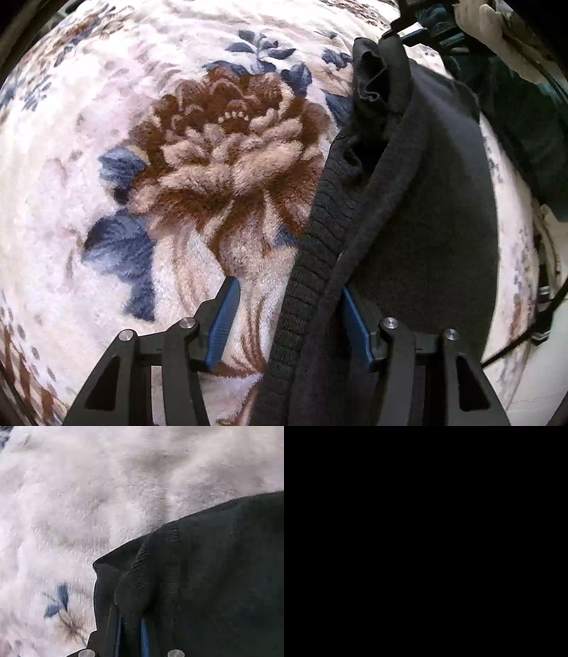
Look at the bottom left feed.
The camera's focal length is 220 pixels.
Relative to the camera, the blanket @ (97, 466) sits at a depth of 15.7 centimetres.
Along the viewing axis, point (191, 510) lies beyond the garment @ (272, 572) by 2.7 centimetres.
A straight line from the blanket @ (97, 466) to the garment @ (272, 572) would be 14.2 centimetres long.
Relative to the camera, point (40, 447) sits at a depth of 16.9 centimetres.
